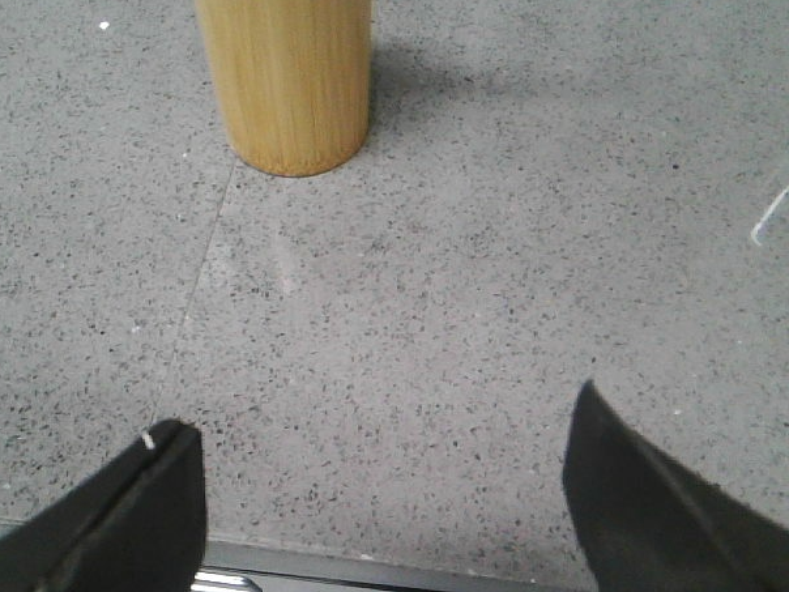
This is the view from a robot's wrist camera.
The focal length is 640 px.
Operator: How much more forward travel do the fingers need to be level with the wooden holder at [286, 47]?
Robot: about 19.4 cm
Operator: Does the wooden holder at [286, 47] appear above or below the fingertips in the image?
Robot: above
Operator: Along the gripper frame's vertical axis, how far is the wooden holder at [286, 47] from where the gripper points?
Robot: up: 6.9 cm
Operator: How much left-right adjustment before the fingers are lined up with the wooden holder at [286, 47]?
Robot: left: 3.9 cm
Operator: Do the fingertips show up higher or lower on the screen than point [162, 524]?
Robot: higher
